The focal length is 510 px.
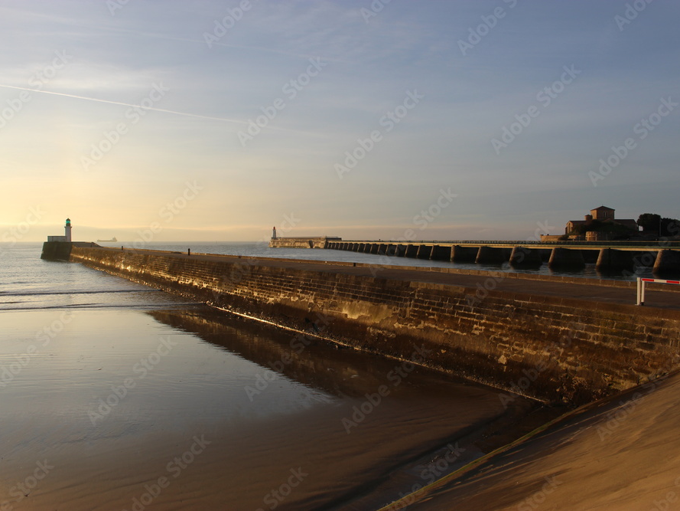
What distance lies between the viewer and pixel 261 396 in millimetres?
8901

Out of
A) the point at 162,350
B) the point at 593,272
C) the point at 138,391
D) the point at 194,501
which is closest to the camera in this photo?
the point at 194,501

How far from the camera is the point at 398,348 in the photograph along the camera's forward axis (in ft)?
39.2

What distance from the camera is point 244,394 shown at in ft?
29.5

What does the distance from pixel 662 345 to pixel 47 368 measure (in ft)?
36.8

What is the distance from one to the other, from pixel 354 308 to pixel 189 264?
17.8m

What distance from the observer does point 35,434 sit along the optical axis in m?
6.82

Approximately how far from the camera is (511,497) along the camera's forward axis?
380 cm

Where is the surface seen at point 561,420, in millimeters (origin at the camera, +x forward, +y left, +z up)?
(6713, -2898, -2171)

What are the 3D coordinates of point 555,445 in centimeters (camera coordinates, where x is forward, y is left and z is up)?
(523, -220, -194)

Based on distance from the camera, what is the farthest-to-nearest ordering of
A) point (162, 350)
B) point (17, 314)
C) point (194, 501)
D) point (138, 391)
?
1. point (17, 314)
2. point (162, 350)
3. point (138, 391)
4. point (194, 501)

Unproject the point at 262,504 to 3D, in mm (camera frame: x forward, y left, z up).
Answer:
(5096, 784, -2521)

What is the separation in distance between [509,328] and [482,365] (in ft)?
2.95

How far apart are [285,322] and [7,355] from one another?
26.0ft

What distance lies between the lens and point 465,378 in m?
9.95

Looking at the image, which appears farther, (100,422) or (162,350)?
(162,350)

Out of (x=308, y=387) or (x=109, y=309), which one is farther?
(x=109, y=309)

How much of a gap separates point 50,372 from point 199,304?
13089 millimetres

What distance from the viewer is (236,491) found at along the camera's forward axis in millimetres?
5365

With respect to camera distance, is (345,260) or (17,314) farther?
(345,260)

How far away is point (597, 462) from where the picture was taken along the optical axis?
4031mm

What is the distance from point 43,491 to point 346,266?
17761 millimetres

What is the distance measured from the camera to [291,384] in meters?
9.77
